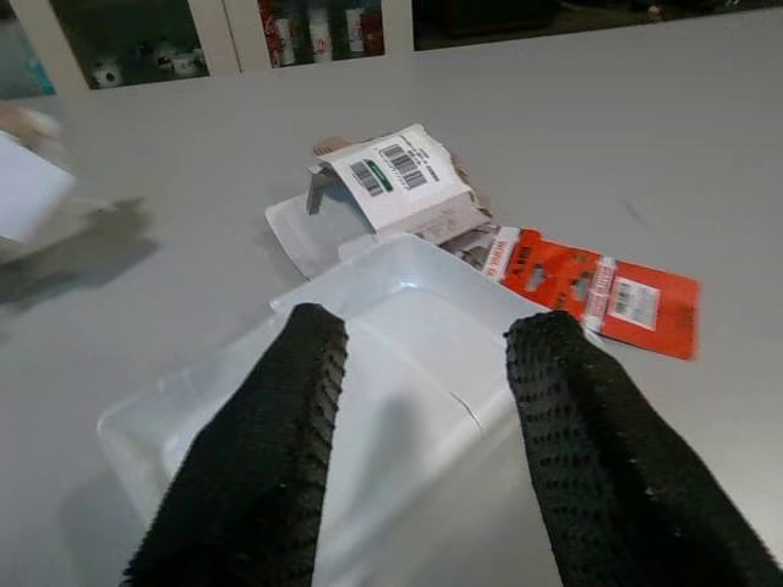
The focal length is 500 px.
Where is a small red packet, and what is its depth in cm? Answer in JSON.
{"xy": [642, 306], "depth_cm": 22.9}
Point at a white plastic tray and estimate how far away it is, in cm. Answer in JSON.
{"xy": [431, 506], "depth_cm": 14.3}
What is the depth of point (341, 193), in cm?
30.2
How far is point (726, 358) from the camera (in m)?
0.205
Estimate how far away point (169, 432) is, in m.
0.179
